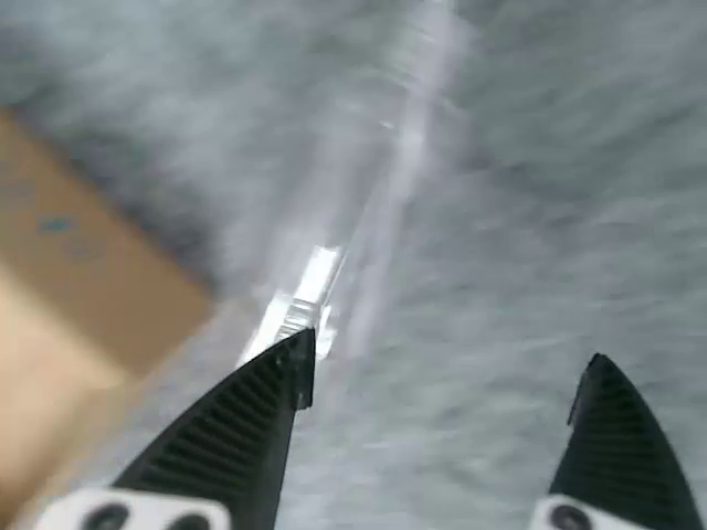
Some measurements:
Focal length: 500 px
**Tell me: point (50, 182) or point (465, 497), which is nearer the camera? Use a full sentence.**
Of point (50, 182) and point (465, 497), the camera is closer to point (50, 182).

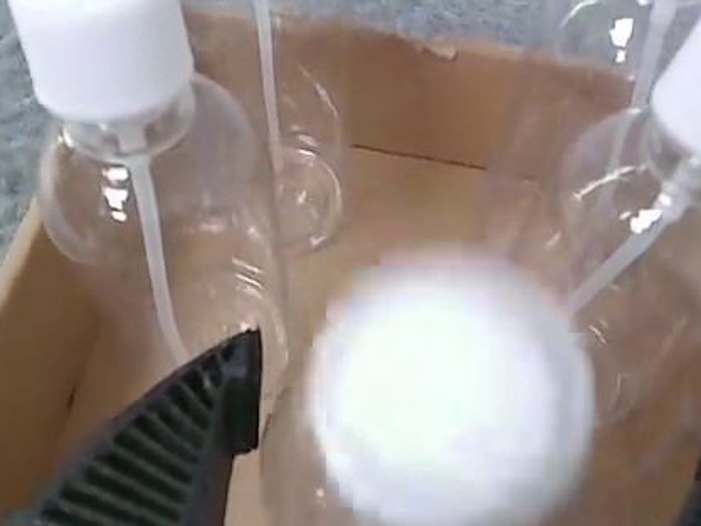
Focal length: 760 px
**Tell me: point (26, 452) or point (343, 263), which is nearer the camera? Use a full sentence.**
Of point (26, 452) and point (343, 263), the camera is closer to point (26, 452).

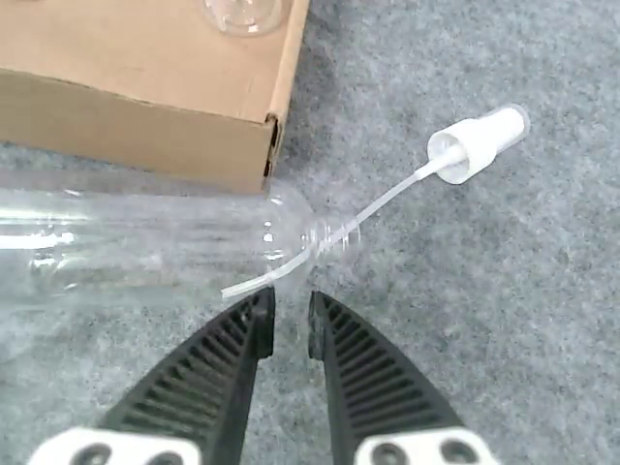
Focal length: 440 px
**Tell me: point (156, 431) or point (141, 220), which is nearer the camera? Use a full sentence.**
Of point (156, 431) and point (141, 220), the camera is closer to point (156, 431).

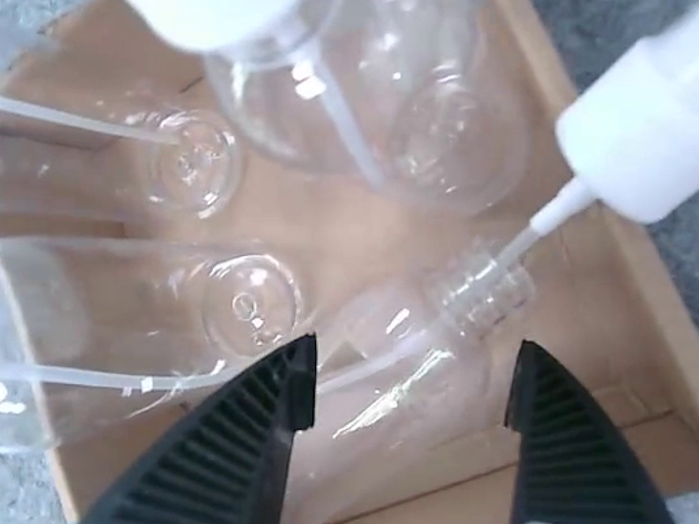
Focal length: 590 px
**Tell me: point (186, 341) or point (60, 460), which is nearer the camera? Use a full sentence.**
Of point (186, 341) and point (60, 460), the camera is closer to point (60, 460).

